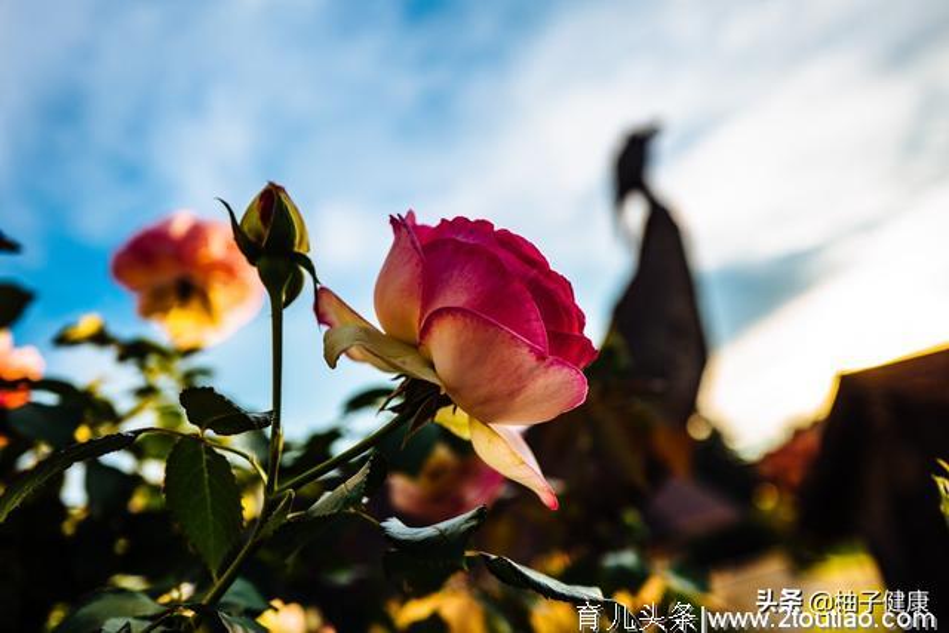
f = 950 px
Would a ruler show the green leaf seen at (203, 498) as wider than 5 centimetres? Format: JSON
Answer:
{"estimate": false}
Tell me how long the green leaf seen at (203, 498) is, end to end. Give it in cm. Format: JSON
Answer:
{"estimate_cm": 4.7}
Quick question, how long is the rose petal seen at (498, 369) in cm? Format: JSON
Answer:
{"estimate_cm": 5.4}
